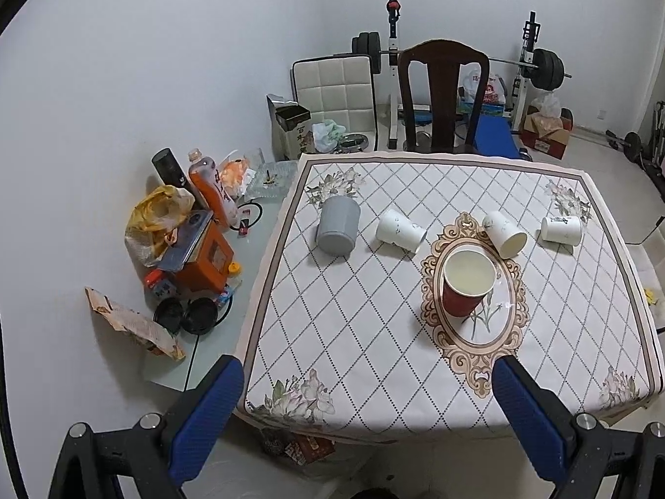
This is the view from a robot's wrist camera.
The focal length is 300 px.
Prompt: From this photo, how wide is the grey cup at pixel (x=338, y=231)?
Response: Approximately 78 millimetres

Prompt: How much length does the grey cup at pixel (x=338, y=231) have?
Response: Approximately 125 millimetres

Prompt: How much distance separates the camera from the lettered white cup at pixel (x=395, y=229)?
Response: Approximately 588 millimetres

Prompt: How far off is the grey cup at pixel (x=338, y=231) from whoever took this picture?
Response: Approximately 574 millimetres

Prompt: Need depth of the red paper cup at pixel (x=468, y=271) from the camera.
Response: Approximately 463 millimetres

